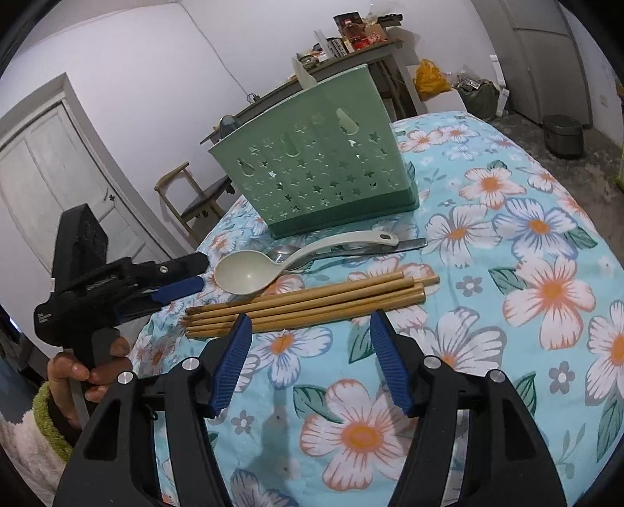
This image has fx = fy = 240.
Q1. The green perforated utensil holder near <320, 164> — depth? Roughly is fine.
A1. About 9 in

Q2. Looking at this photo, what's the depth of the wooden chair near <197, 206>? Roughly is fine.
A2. About 55 in

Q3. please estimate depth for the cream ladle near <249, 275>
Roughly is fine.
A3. About 9 in

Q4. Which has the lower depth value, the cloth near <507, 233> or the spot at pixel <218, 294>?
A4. The cloth near <507, 233>

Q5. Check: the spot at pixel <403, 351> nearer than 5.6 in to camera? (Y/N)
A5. Y

